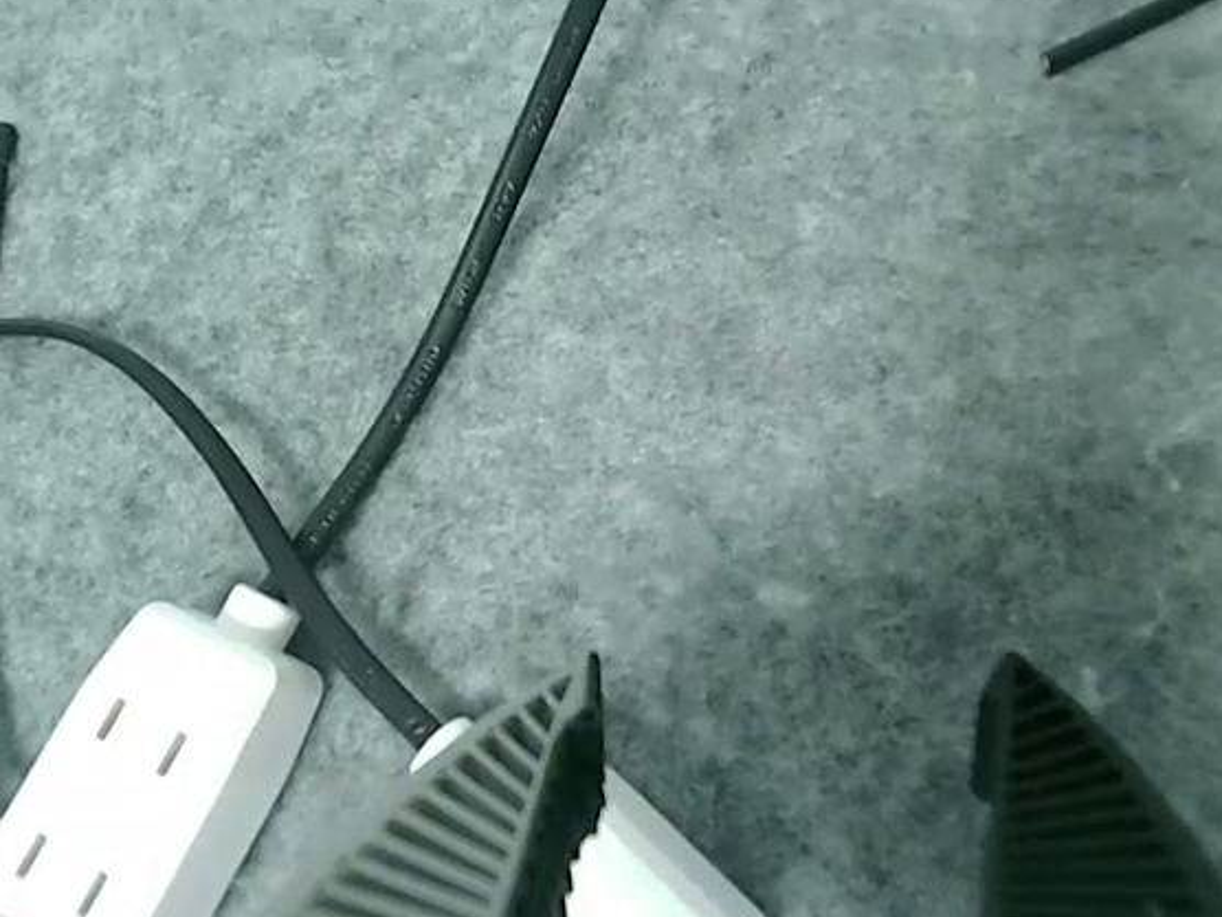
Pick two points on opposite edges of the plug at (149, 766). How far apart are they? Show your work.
Real size ≈ 3.4 cm
Edges: (62, 717), (259, 829)
Size in the image = √((259 - 62)² + (829 - 717)²) = 227 px
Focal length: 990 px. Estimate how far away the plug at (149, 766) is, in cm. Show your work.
Depth = focal length × real size / size in the image = 990 × 3.4 / 227 = 14.8 cm
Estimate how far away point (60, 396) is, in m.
0.18
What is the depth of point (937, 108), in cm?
16.5
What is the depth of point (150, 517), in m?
0.18
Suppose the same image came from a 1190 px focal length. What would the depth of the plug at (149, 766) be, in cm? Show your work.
Depth = focal length × real size / size in the image = 1190 × 3.4 / 227 = 17.8 cm
